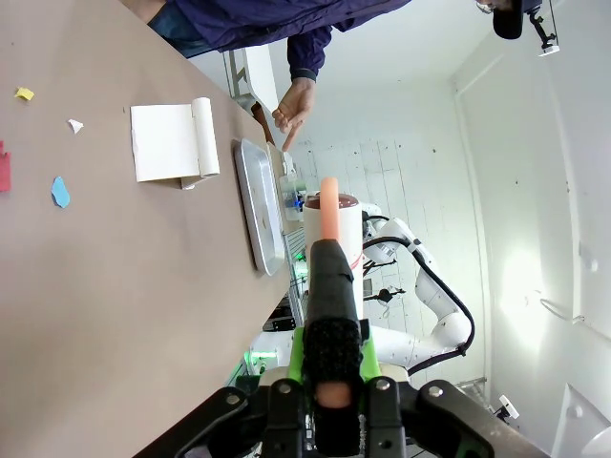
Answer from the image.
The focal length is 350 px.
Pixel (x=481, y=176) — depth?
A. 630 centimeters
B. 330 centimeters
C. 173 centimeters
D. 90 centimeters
B.

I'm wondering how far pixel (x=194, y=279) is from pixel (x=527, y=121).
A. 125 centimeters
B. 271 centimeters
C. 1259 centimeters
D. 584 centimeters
B.

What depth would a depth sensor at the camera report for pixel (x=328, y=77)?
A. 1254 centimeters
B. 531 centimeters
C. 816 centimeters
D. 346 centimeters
D.

